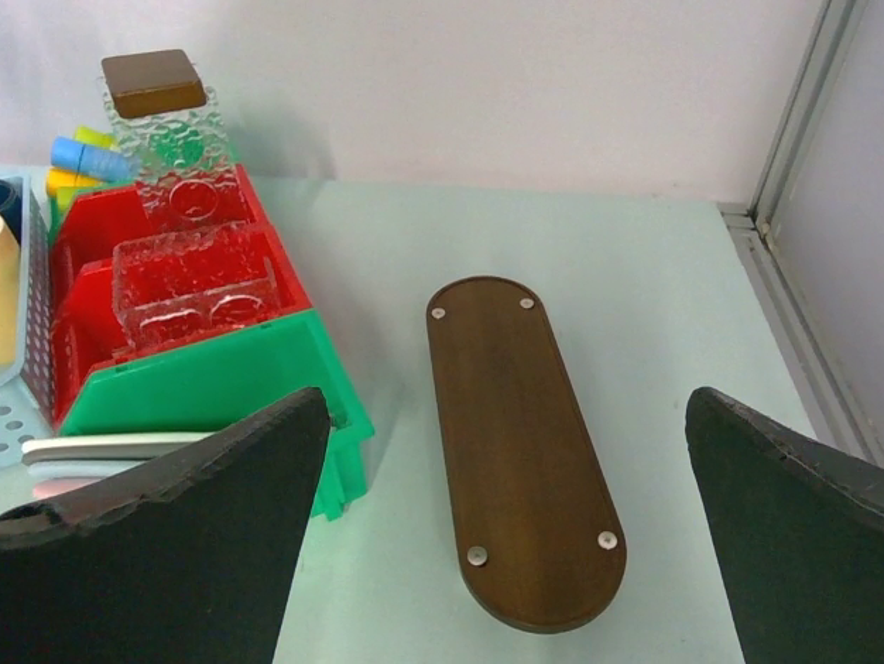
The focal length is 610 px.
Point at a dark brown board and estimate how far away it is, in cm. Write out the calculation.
Pixel: (533, 505)
Edges: (447, 476), (586, 432)
Span in the image = √((586 - 447)² + (476 - 432)²) = 146 px
True span ≈ 10.2 cm
Depth = focal length × true span / span in the image = 610 × 10.2 / 146 = 42.6 cm
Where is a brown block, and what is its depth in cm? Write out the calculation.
Pixel: (154, 84)
Edges: (109, 90), (196, 74)
Span in the image = √((196 - 109)² + (90 - 74)²) = 88 px
True span ≈ 6.1 cm
Depth = focal length × true span / span in the image = 610 × 6.1 / 88 = 42.3 cm
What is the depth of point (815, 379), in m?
0.54
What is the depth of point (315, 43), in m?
0.64
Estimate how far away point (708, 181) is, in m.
0.74
